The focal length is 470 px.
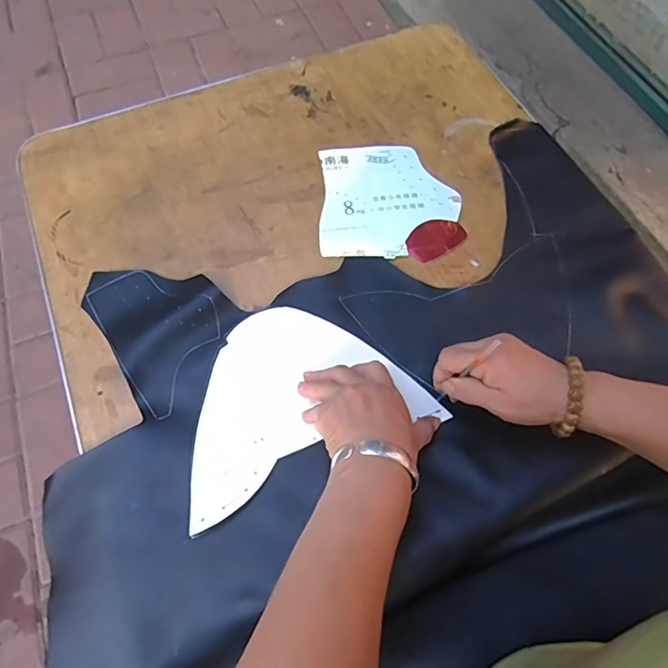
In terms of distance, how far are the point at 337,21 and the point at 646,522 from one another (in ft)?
5.711

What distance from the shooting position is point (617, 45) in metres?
1.196

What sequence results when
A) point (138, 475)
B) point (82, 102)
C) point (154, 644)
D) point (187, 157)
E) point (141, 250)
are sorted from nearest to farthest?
point (154, 644) < point (138, 475) < point (141, 250) < point (187, 157) < point (82, 102)

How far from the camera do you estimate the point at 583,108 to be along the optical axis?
1.135m

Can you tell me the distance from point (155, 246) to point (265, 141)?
191 mm

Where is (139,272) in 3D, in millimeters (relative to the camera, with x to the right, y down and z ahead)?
(-206, -64, 501)

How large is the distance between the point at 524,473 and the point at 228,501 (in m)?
0.249

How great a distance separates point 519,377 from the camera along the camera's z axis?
1.164ft

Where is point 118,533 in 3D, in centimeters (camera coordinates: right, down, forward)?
(-18.0, 16.7, 39.6)

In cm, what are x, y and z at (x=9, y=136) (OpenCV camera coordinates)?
(-94.5, -57.5, 138.2)

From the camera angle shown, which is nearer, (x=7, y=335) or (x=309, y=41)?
(x=7, y=335)

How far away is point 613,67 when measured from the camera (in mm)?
1196

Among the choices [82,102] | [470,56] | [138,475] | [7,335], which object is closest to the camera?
[138,475]

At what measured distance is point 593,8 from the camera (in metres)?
1.280

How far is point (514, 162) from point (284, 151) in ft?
0.896

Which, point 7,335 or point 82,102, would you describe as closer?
point 7,335

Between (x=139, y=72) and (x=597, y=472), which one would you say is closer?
(x=597, y=472)

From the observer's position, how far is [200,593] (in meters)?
0.377

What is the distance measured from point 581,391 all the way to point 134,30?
179.7cm

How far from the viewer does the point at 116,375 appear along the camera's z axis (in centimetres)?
45.3

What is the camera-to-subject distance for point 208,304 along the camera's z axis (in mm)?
476

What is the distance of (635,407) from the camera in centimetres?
34.1

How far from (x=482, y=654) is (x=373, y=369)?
223mm
